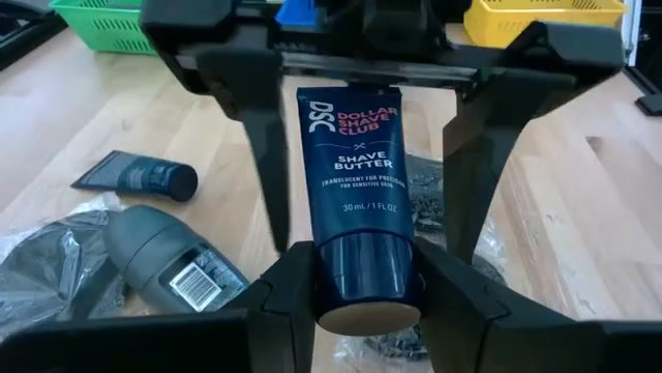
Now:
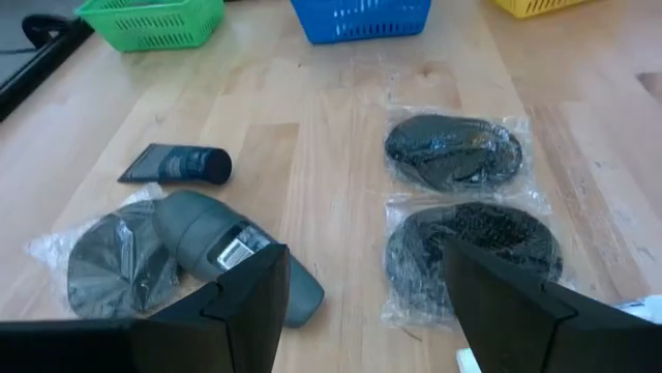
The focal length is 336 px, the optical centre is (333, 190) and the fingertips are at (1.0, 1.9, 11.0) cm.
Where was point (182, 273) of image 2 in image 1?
[129, 293]
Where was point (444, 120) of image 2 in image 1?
[414, 160]
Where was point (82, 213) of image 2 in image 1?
[24, 218]
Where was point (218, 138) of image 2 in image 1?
[187, 153]
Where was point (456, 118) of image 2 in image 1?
[425, 159]
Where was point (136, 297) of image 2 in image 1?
[73, 316]
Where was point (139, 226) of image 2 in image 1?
[87, 238]
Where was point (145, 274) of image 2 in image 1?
[87, 291]
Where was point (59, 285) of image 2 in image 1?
out of view
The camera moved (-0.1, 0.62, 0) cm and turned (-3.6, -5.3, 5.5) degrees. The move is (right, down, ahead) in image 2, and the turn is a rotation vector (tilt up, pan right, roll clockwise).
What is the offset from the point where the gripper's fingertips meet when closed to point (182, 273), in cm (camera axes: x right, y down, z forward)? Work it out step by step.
In image 1: (129, 293)
Lens distortion: small
Without the rotation = (129, 293) rotated by (3.6, 5.3, -5.5) degrees = (181, 282)
Shift in y = 282 − 273 = 9 px, too small to triangulate
Depth by eye ≈ 21.5 cm
Right of the camera = (x − centre x) × depth / focal length = (182 − 333) × 21.5 / 336 = -9.7 cm
Down from the camera = (y − centre y) × depth / focal length = (273 − 190) × 21.5 / 336 = 5.3 cm
Offset = (right, down, depth) − fingertips = (-9.7, 5.3, 21.5) − (1.0, 1.9, 11.0) = (-10.7, 3.4, 10.5) cm
Would closing now pinch that exact spot? no
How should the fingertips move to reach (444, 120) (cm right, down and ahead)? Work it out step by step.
In image 1: (414, 160)
Lens distortion: small
Without the rotation = (414, 160) rotated by (3.6, 5.3, -5.5) degrees = (444, 128)
Shift in y = 128 − 120 = 8 px, too small to triangulate
Depth by eye ≈ 25.7 cm
Right of the camera = (x − centre x) × depth / focal length = (444 − 333) × 25.7 / 336 = 8.5 cm
Down from the camera = (y − centre y) × depth / focal length = (120 − 190) × 25.7 / 336 = -5.4 cm
Offset = (right, down, depth) − fingertips = (8.5, -5.4, 25.7) − (1.0, 1.9, 11.0) = (7.5, -7.3, 14.7) cm
Would closing now pinch that exact spot? no
